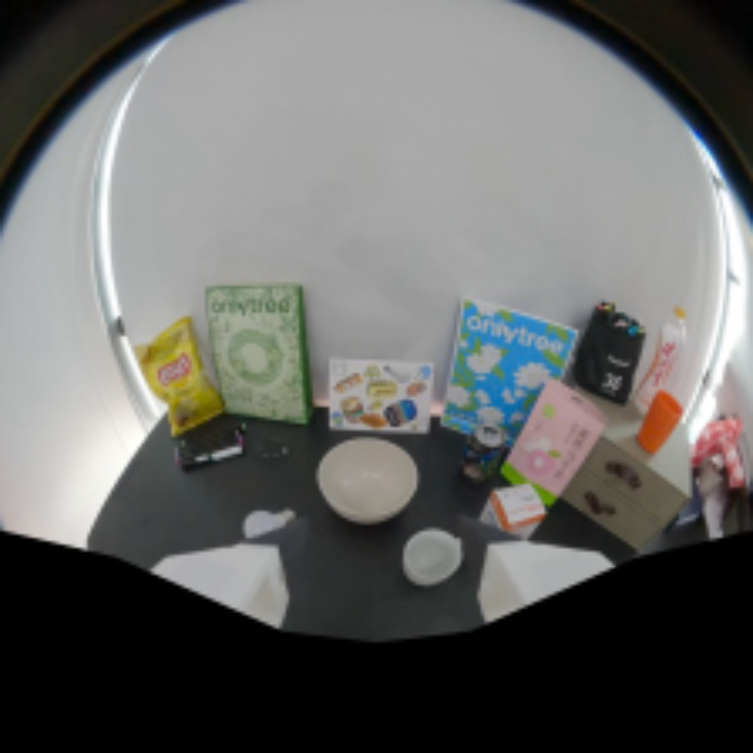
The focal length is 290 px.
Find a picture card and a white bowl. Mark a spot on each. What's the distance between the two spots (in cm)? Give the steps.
Picture card: pixel (381, 394), depth ≈ 58.9 cm
White bowl: pixel (368, 479), depth ≈ 48.4 cm
Offset in the image plane ≈ 14.2 cm
Depth offset = 58.9 - 48.4 = 10.5 cm
Distance = √(offset in the image plane² + depth offset²) = √(14.2² + 10.5²) = 17.7 cm
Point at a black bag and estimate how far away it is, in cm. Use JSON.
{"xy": [610, 354], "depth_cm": 39.9}
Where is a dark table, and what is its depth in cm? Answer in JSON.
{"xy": [159, 505], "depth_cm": 39.2}
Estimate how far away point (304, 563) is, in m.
0.364
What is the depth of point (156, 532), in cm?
34.5
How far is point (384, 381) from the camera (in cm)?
58.2
